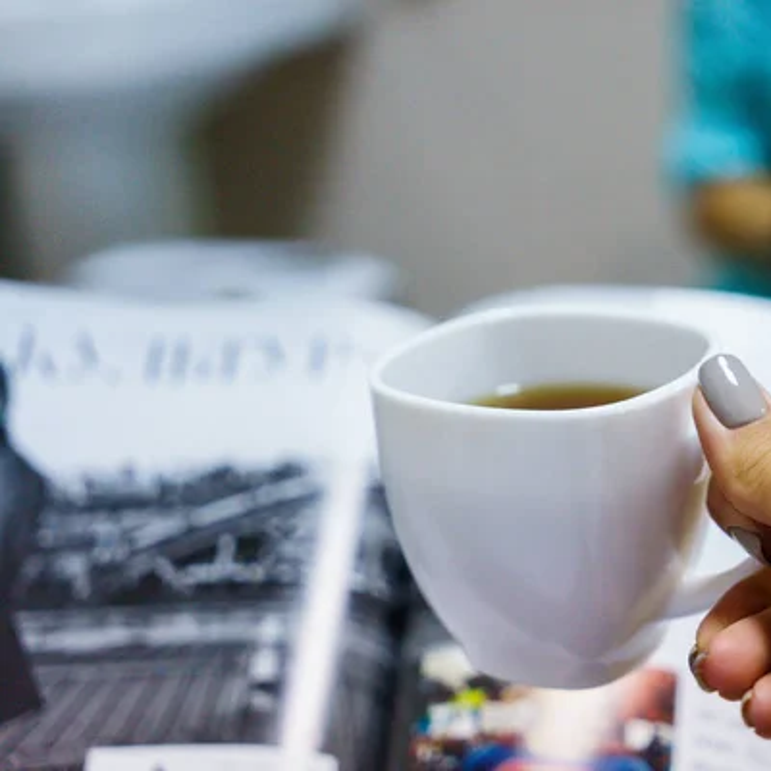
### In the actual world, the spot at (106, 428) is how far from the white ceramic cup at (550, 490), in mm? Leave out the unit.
200

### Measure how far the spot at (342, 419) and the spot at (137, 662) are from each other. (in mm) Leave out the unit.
100

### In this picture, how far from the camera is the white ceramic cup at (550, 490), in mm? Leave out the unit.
377

